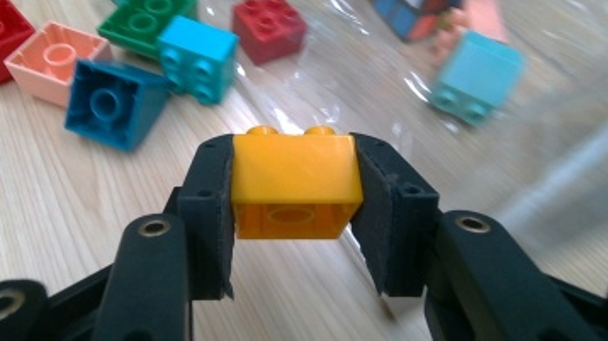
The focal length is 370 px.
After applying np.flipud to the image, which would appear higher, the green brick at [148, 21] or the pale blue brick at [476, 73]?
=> the pale blue brick
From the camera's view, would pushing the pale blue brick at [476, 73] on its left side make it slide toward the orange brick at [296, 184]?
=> no
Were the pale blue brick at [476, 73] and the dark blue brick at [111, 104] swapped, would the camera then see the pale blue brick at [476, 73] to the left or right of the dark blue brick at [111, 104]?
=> left
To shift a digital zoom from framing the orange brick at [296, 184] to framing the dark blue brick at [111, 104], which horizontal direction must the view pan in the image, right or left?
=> left
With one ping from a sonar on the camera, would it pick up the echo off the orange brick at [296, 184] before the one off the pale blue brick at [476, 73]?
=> yes
